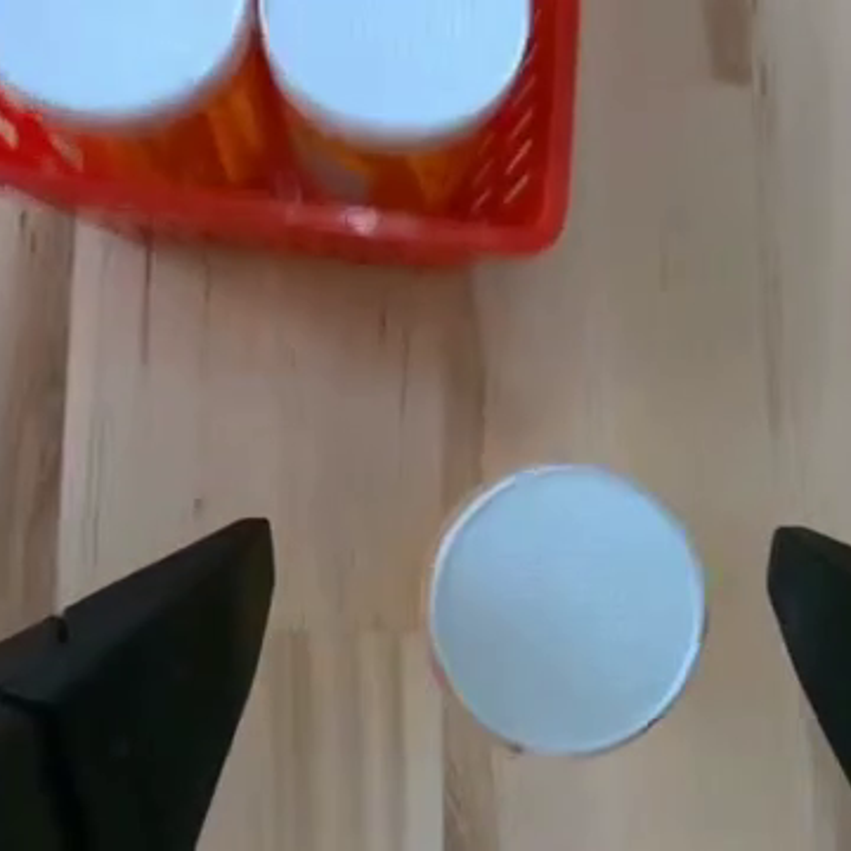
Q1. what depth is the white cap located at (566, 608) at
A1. 12.1 centimeters

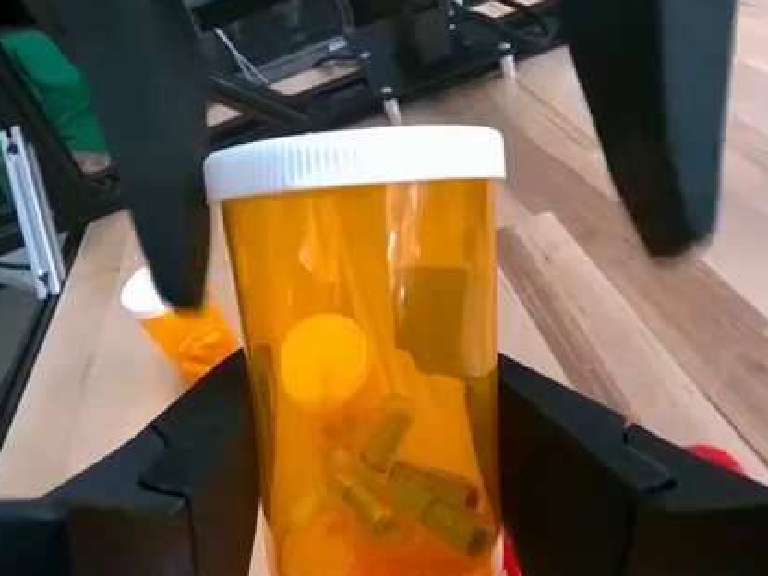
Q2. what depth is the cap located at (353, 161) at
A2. 7.3 centimeters

